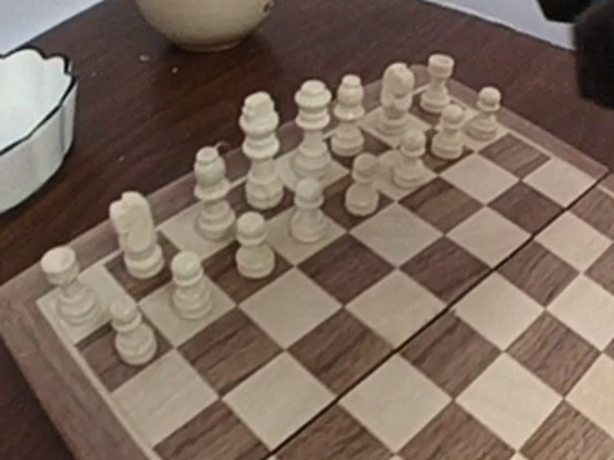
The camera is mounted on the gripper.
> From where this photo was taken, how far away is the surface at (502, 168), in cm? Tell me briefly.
The surface at (502, 168) sits about 30.3 cm away.
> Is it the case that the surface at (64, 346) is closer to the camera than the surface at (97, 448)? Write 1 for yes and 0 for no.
0
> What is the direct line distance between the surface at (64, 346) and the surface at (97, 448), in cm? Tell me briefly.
4.9 cm or so.
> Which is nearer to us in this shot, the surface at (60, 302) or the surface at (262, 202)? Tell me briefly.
Looks like the surface at (60, 302).
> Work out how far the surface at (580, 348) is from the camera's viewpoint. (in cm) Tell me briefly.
About 22.2 cm from the camera.
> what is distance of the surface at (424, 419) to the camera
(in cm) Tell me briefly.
Close to 20.3 cm.
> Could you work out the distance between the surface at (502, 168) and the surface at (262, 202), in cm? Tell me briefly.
Roughly 12.3 cm.
